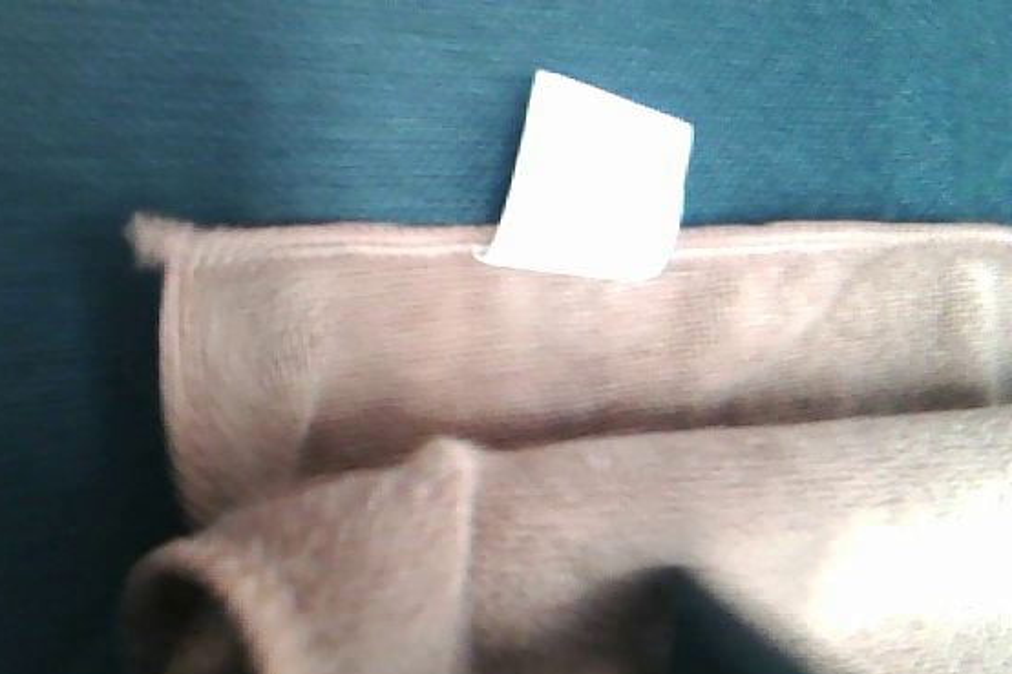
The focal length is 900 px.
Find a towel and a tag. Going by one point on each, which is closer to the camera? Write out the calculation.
Towel: at (576, 475), depth ≈ 11.0 cm
Tag: at (590, 174), depth ≈ 14.7 cm
Compare the depths: 11.0 < 14.7
Closer: towel
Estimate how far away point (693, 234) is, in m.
0.16
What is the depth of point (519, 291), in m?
0.14
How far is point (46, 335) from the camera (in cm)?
11.4
